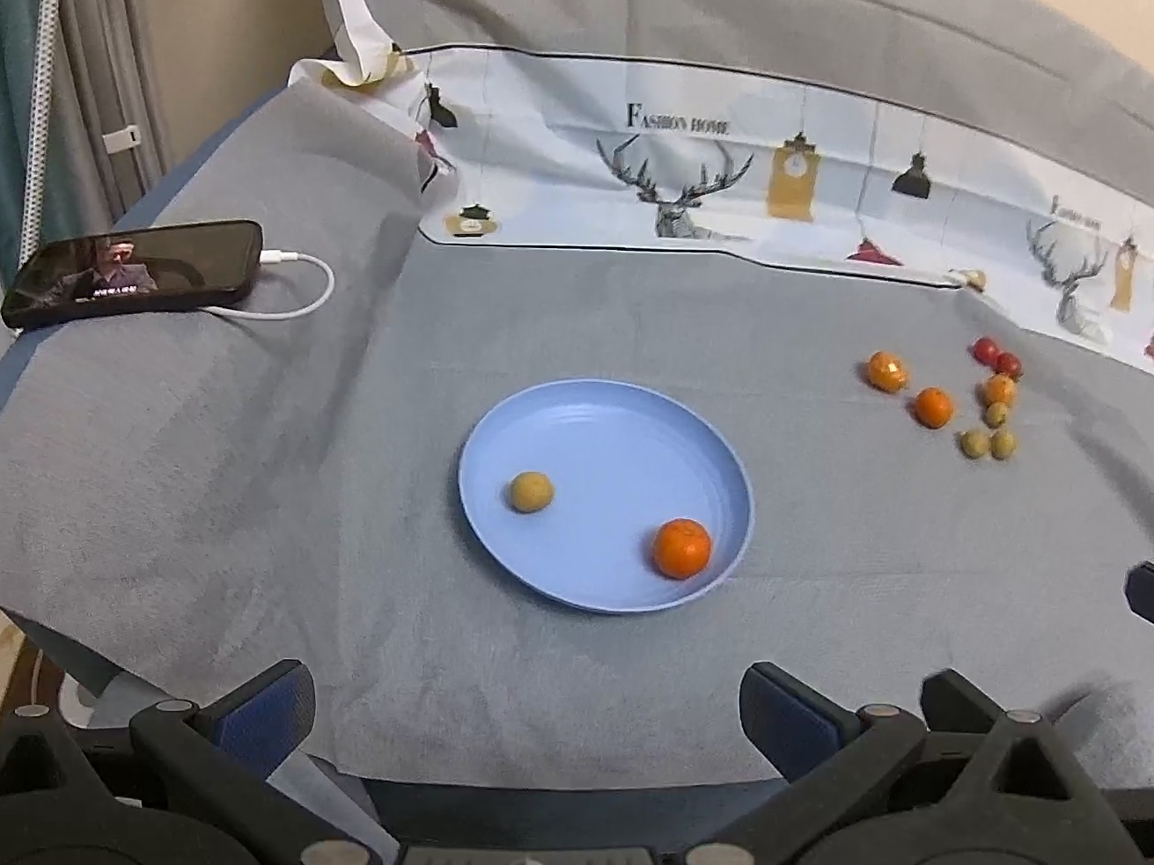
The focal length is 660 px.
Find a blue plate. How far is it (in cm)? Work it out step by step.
Location: (630, 458)
Edge pixels: (460, 496), (752, 496)
Span in pixels = 752 - 460 = 292 px
Physical span: about 19.7 cm
Distance from the camera = focal length * physical span / span in pixels = 660 * 19.7 / 292 = 44.5 cm
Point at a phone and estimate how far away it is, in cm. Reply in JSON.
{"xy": [195, 264], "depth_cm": 31.8}
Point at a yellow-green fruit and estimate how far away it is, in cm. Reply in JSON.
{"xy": [532, 490], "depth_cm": 41.9}
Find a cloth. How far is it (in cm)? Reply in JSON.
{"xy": [205, 498], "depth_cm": 28.6}
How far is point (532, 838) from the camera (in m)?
0.335
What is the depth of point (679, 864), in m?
0.060
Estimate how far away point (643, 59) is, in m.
0.597
